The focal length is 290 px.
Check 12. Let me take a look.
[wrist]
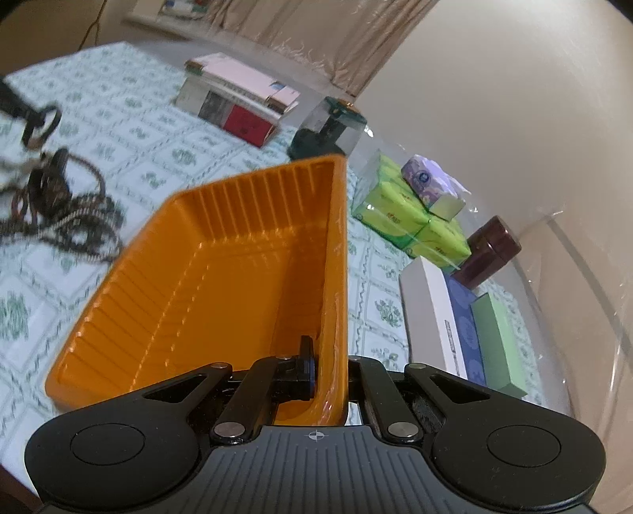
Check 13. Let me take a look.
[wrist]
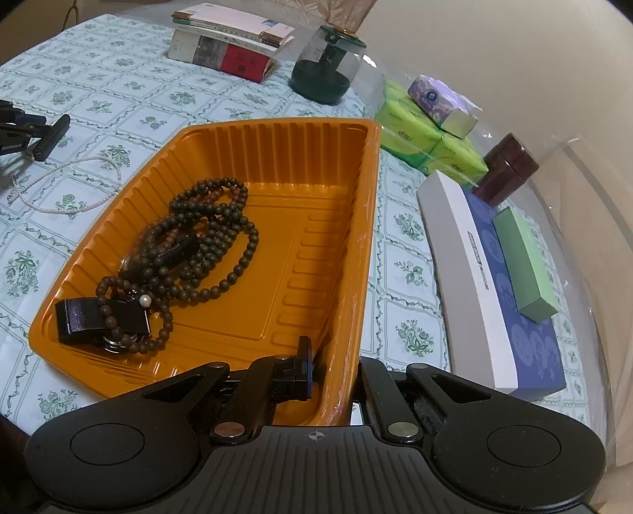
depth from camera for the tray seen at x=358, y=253 roughly 5.2 inches
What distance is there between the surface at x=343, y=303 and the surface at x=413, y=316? roughly 9.1 inches
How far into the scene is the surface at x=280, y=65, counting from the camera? roughly 22.2 inches
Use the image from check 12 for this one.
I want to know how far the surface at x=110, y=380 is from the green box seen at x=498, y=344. roughly 19.3 inches
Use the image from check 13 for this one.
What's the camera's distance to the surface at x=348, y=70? roughly 18.9 inches
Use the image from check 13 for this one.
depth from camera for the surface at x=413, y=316 roughly 12.6 inches
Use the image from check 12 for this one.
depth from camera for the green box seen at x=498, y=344 roughly 15.5 inches
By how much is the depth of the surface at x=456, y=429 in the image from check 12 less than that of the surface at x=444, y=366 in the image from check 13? 9.8 inches
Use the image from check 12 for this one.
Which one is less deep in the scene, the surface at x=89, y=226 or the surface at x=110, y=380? the surface at x=110, y=380
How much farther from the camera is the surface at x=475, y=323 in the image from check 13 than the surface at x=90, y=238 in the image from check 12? 2.3 inches
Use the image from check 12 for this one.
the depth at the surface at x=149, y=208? roughly 12.2 inches
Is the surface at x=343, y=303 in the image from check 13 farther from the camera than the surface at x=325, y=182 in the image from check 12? no
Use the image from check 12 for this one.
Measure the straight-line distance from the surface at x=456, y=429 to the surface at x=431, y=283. roughly 16.5 inches
